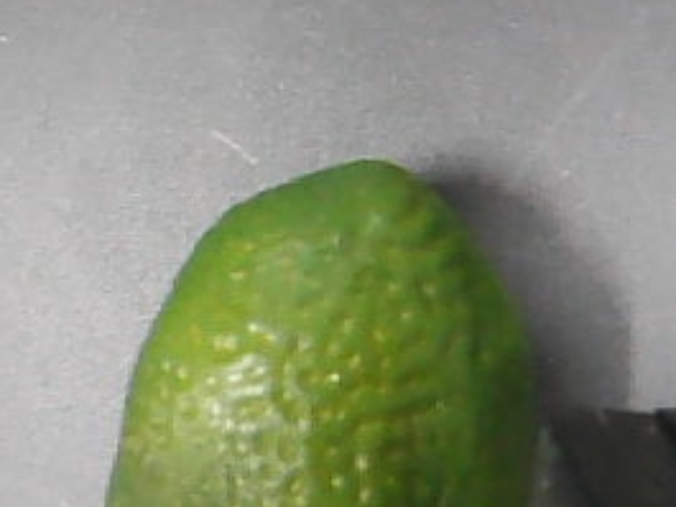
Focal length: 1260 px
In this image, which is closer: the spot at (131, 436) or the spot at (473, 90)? spot at (131, 436)
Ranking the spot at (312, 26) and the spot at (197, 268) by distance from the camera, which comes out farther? spot at (312, 26)
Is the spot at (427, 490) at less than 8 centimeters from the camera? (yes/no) no
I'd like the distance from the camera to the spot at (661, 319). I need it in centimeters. 17.6
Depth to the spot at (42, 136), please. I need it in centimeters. 19.9
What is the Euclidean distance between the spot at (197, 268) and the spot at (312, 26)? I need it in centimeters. 4.9
